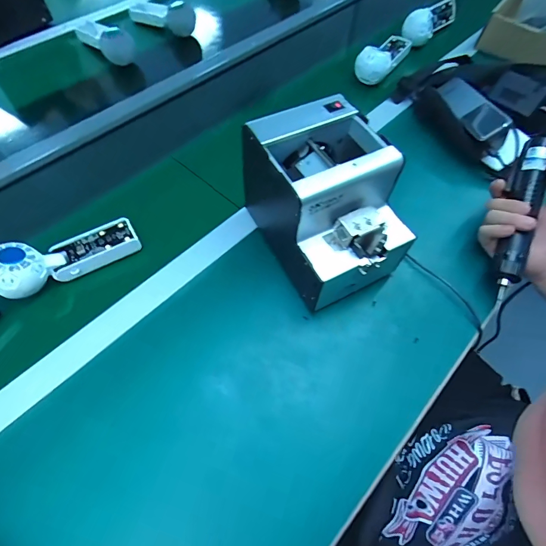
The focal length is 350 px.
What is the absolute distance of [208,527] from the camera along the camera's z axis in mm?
347

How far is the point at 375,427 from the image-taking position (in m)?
0.400

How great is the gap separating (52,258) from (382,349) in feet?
1.386

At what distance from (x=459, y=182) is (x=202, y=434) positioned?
20.68 inches

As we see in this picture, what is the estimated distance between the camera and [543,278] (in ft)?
1.394

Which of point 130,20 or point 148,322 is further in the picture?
point 130,20

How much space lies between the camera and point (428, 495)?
0.356 m

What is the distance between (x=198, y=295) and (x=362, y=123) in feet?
0.901

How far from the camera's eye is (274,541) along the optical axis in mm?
349

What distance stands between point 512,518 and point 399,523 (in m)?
0.135

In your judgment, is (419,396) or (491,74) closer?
(419,396)

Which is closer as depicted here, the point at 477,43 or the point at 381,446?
the point at 381,446

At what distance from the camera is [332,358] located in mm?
410

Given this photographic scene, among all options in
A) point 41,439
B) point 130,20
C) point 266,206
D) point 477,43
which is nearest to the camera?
point 41,439

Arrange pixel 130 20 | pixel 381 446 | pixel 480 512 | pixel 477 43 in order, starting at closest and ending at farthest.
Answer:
pixel 480 512
pixel 381 446
pixel 477 43
pixel 130 20

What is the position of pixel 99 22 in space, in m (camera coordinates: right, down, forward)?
(-0.382, -0.551, 0.763)

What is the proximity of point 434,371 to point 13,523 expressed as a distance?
442mm

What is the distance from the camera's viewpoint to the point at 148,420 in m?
0.383

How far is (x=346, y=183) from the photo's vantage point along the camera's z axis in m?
0.332

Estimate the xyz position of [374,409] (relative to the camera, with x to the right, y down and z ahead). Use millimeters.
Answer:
(118, 159, 403)

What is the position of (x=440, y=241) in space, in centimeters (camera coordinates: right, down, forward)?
(23.4, -4.5, 48.4)

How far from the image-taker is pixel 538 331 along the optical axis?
30.25 inches

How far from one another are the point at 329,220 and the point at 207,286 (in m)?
0.173
